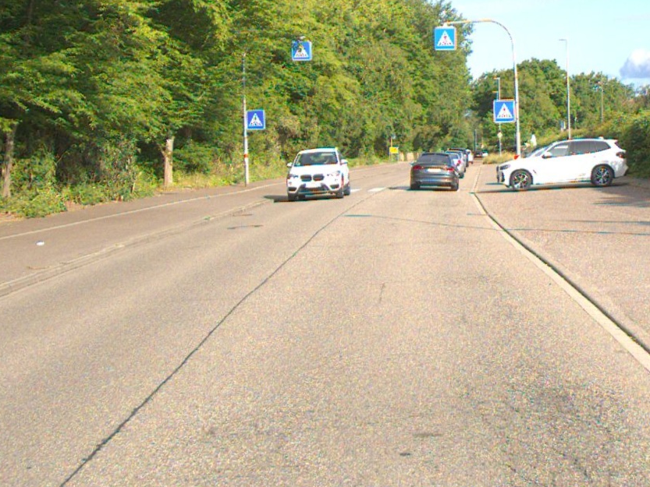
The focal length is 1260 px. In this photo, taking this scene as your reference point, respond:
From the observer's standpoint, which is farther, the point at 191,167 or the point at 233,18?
the point at 191,167

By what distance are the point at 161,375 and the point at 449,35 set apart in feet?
129

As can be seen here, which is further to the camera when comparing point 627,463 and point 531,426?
point 531,426

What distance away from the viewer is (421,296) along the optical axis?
12.6 m

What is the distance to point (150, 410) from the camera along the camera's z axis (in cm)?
743

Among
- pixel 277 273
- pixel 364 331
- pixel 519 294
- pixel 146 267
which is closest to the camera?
pixel 364 331

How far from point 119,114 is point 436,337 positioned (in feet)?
89.2

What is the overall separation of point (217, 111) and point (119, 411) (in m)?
49.4

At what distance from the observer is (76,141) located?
37940mm

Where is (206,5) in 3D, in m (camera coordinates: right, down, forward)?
(-4.15, -7.96, 44.01)

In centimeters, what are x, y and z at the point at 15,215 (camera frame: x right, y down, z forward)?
(-713, -64, 2977)

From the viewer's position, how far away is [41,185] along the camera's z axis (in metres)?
33.9

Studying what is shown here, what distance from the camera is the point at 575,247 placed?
57.4ft

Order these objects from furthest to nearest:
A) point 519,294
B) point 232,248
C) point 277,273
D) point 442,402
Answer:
point 232,248 > point 277,273 > point 519,294 > point 442,402

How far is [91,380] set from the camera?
8.65 metres

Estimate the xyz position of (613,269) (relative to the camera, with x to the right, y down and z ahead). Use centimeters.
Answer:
(333, 29, 1438)

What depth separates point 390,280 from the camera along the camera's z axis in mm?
14045

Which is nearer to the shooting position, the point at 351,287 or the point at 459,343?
the point at 459,343

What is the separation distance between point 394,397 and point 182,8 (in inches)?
1691

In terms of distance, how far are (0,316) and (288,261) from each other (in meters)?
4.97

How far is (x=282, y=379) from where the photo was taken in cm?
828

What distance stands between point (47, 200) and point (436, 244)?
15.8 meters

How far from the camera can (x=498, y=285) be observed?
13322 millimetres
